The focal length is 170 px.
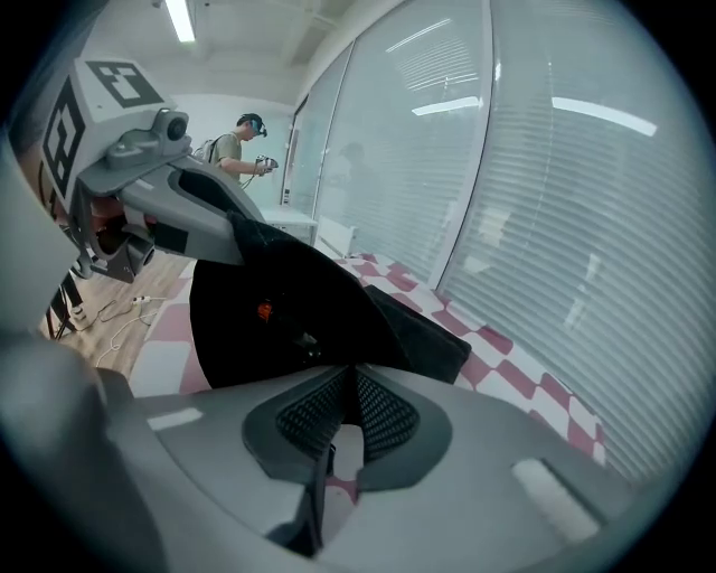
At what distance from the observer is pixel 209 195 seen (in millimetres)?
96

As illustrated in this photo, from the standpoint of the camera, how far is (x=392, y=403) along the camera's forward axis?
0.069 m

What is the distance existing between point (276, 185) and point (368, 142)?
2.620 m

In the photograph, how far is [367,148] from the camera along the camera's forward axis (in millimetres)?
664

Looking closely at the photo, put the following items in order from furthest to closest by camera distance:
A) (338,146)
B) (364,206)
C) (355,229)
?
(338,146) > (364,206) > (355,229)

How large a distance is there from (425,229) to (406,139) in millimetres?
351

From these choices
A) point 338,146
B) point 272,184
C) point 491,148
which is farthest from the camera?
point 272,184

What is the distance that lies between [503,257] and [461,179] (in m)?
0.229

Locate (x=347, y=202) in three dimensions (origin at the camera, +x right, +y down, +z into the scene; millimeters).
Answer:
(-49, -420, 837)

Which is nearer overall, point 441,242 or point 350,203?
point 441,242

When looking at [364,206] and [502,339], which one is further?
[364,206]

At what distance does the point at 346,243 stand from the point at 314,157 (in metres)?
1.110

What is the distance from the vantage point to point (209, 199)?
97 millimetres

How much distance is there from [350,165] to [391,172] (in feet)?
1.109

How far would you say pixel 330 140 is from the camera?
3.171 feet

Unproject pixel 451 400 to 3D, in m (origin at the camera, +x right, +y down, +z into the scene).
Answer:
(0.039, 0.048, 0.056)

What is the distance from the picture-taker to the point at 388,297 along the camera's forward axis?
348mm

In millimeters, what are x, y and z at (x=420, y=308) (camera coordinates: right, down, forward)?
(142, 59, 365)

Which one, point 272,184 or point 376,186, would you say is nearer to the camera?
point 376,186

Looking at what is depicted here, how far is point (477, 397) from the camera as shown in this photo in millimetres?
53

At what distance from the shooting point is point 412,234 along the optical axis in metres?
0.526

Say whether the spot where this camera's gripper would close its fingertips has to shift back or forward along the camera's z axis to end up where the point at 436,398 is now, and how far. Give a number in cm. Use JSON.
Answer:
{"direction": "back", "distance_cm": 4.8}

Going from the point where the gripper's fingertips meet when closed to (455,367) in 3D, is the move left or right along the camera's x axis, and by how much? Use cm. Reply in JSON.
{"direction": "right", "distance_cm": 14.8}

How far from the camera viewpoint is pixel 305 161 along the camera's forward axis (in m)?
1.423

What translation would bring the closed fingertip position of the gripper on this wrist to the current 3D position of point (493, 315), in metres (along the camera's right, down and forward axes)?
(0.336, 0.026, 0.231)

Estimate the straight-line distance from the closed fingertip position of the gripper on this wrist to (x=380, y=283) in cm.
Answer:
34.1

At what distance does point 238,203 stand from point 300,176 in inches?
73.92
